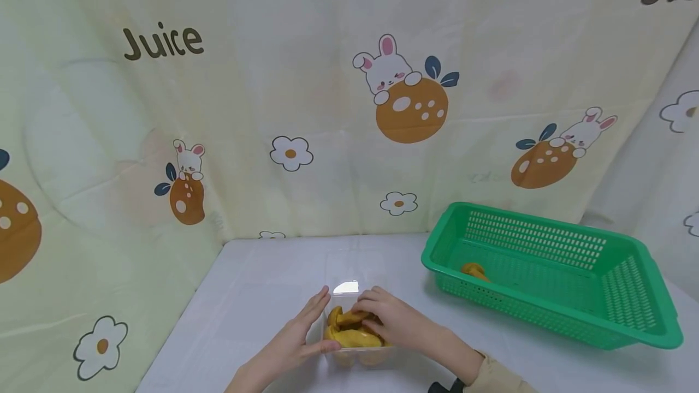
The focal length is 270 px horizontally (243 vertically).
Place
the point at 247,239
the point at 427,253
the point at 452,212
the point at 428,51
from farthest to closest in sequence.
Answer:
the point at 247,239, the point at 452,212, the point at 427,253, the point at 428,51

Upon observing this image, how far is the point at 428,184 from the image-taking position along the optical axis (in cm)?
62.1

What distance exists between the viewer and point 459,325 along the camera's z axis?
1.646 feet

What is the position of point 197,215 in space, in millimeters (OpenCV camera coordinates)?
(-333, 49, 634)

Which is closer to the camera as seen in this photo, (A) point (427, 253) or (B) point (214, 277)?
(A) point (427, 253)

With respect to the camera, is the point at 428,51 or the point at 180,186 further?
the point at 180,186

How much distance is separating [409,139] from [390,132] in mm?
41

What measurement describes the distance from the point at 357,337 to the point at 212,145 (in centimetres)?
51.3

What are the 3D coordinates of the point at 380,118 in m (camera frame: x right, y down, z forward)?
(0.081, -0.164, 0.509)

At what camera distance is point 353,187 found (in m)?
0.626

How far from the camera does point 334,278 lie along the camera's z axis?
62.4cm

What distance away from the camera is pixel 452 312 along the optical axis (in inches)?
20.54

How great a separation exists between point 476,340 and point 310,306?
303mm

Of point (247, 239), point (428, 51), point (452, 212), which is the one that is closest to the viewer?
point (428, 51)

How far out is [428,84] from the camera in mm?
467

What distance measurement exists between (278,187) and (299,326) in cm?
34.2

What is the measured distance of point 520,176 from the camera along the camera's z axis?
0.608 metres

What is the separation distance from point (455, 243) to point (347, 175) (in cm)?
33.4

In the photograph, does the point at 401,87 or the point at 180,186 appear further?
the point at 180,186

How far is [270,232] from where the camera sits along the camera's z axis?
2.502 ft

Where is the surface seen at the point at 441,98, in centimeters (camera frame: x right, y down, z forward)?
(18.6, -19.6, 48.4)

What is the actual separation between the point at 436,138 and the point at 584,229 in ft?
1.222

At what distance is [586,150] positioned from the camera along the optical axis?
56.6 cm
